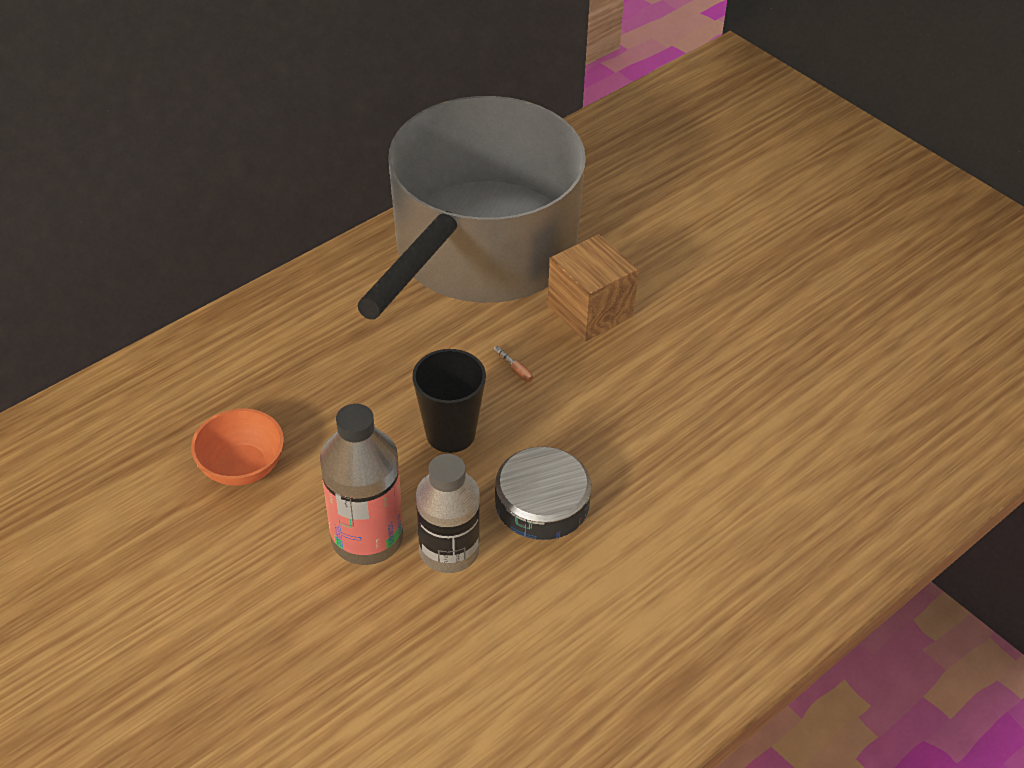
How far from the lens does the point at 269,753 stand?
108.1cm

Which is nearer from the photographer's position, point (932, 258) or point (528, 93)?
point (932, 258)

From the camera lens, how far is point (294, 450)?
128.8cm

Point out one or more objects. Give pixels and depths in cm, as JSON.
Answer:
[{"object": "bowl", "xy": [237, 446], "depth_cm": 128.5}, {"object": "can", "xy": [542, 493], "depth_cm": 121.4}]

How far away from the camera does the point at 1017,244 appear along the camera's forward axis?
1.50 m

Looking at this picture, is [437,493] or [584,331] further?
[584,331]

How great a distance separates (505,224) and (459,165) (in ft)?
0.68

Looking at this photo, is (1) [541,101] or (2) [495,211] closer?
(2) [495,211]

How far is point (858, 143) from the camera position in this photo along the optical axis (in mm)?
1612

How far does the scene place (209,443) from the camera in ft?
4.17

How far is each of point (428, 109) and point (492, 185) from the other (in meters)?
0.13

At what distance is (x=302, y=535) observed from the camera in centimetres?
122.3

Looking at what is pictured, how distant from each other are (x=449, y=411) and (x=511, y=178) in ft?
1.32

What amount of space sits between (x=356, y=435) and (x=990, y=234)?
790mm

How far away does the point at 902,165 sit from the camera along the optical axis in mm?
1586

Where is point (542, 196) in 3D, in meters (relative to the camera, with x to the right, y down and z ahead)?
(0.034, -0.208, 1.533)

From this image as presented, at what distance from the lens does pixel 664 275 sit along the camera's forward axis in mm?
1456

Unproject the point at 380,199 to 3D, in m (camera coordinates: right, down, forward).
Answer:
(-0.184, -0.258, 1.933)
